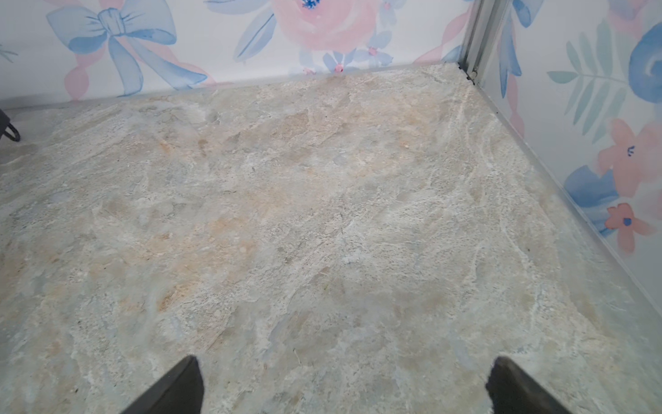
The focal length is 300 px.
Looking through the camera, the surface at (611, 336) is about 225 millimetres away.
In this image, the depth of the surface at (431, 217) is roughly 299 millimetres.
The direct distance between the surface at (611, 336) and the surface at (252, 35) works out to 483 millimetres.
